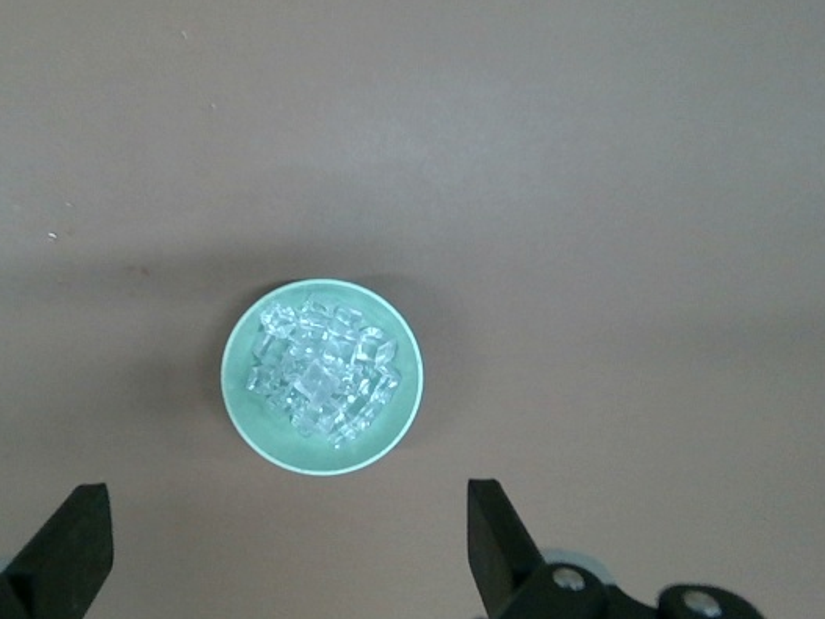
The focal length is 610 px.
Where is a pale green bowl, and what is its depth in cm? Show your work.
Position in the image: (268, 430)
Edges: (221, 376), (421, 376)
Span in the image = 421 − 221 = 200 px
Real span ≈ 13.4 cm
Depth = focal length × real span / span in the image = 610 × 13.4 / 200 = 40.9 cm
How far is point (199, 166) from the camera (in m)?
0.441
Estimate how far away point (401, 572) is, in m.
0.473
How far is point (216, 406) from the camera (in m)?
0.461
